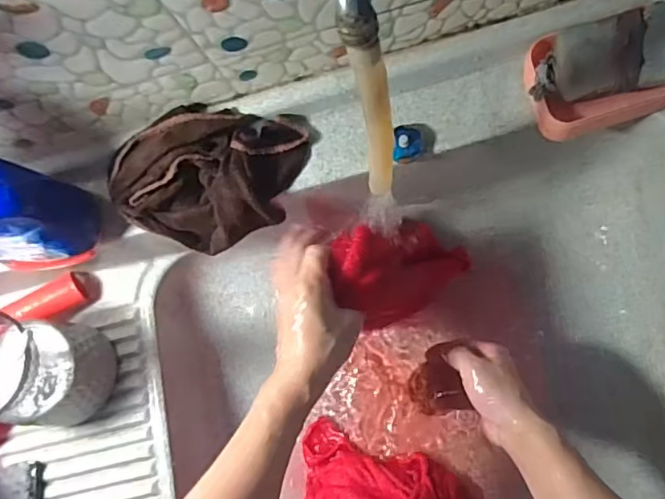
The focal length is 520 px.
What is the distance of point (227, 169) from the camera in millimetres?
495

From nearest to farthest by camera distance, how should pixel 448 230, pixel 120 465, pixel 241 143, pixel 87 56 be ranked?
1. pixel 87 56
2. pixel 241 143
3. pixel 120 465
4. pixel 448 230

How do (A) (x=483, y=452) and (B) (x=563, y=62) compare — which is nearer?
(B) (x=563, y=62)

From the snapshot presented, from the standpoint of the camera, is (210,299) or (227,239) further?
(210,299)

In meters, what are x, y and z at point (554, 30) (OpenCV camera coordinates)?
(0.195, -0.189, 0.452)

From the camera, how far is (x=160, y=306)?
0.611 meters

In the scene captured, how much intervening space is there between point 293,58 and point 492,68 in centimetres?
18.3

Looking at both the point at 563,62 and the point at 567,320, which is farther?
the point at 567,320

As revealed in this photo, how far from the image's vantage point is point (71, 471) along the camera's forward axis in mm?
571

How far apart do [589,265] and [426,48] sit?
31.6 cm

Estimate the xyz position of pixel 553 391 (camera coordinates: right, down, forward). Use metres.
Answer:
(0.268, 0.173, 0.593)

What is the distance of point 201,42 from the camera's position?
1.420 ft

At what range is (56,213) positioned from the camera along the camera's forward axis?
492 mm

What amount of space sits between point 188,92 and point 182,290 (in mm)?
243

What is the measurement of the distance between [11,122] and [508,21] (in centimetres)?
43.7

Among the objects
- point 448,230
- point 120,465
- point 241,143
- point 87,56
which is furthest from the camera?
point 448,230

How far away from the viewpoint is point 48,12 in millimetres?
378

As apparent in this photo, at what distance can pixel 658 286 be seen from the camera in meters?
0.529

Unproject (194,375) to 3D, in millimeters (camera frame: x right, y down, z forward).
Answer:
(-159, 150, 624)

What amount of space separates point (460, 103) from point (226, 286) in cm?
36.2

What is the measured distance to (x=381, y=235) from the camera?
0.495 metres

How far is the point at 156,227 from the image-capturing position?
53.2cm

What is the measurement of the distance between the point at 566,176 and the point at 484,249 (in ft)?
0.416
